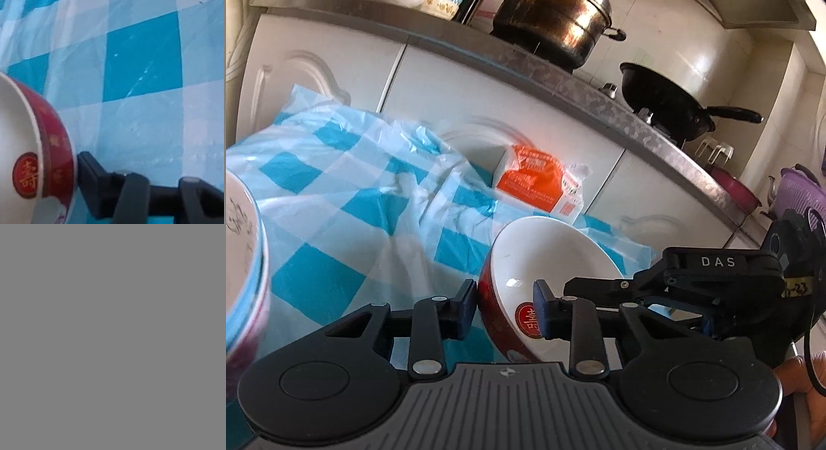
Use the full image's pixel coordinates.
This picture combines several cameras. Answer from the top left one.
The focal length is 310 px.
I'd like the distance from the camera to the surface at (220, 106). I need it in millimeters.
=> approx. 148 millimeters
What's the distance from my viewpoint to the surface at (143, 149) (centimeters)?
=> approx. 16.3 centimeters
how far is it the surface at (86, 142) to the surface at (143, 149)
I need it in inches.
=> approx. 1.6 inches
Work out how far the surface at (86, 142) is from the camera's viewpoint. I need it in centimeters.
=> approx. 18.5 centimeters
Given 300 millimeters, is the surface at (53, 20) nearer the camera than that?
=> yes
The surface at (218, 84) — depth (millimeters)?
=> approx. 152 millimeters
